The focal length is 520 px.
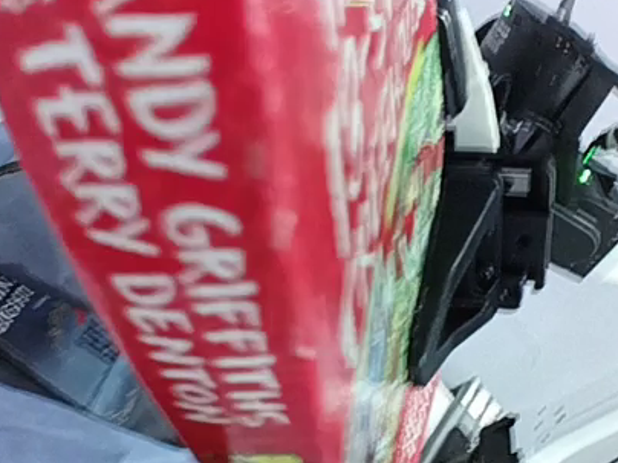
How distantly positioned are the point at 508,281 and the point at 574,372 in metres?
0.567

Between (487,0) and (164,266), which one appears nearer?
(164,266)

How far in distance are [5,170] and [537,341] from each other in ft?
2.274

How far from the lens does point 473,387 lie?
76.1 centimetres

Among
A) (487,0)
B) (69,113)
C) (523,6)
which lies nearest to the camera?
(69,113)

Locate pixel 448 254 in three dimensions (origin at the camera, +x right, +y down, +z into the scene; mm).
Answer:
(49, 8, 176)

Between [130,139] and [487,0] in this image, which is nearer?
[130,139]

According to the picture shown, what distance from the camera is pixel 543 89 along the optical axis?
23.7 cm

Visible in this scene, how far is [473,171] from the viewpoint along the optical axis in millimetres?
201

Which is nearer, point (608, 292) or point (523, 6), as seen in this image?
point (523, 6)

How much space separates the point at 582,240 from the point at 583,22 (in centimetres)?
40.2

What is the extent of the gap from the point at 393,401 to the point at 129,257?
0.332 ft

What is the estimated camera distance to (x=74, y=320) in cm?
43.4

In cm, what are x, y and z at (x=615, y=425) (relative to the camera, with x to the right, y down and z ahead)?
(30.2, 19.6, 43.1)

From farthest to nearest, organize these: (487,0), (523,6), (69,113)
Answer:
(487,0) > (523,6) > (69,113)

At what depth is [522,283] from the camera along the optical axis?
22.4 centimetres

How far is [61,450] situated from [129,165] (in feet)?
1.132

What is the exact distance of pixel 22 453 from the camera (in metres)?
0.311

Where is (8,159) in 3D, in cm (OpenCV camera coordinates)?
(-29.3, -6.8, 44.6)

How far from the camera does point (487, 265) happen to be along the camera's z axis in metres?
0.203

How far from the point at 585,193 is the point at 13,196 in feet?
1.437

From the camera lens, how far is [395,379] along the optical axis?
0.137 meters

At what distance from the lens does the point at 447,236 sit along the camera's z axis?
7.14 inches
